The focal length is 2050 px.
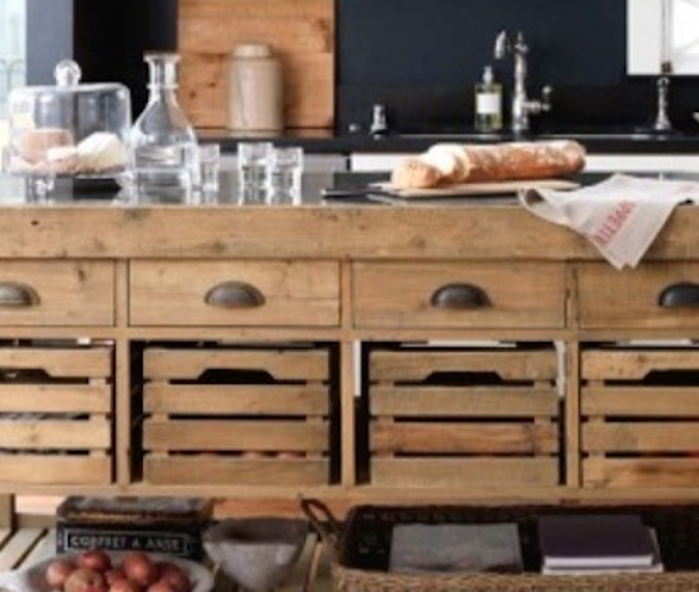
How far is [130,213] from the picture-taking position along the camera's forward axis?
373 centimetres

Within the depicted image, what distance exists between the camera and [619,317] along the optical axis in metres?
3.73

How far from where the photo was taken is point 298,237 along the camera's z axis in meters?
3.72

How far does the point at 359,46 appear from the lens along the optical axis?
22.5ft

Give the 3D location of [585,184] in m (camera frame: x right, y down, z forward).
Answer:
(0.48, -0.23, 4.14)

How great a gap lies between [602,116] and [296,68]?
40.7 inches

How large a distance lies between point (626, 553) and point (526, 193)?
0.74 m

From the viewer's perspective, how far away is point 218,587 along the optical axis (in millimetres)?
4179

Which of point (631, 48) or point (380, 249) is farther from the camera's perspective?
point (631, 48)

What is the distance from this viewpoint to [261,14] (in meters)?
6.84

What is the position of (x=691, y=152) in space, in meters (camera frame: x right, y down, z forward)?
(1.00, -0.42, 5.99)

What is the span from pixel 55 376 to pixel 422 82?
3.26 metres

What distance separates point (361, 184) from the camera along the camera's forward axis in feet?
13.8

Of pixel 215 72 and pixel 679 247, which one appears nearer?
pixel 679 247

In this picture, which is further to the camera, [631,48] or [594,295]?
[631,48]

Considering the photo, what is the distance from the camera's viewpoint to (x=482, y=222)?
371 centimetres

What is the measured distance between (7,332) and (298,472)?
595mm

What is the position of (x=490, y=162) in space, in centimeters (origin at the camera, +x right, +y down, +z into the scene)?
(27, -26, 396)

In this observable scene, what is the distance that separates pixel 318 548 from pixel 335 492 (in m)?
0.70

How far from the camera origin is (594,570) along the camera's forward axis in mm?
3874

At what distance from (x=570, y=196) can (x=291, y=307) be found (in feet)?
1.80
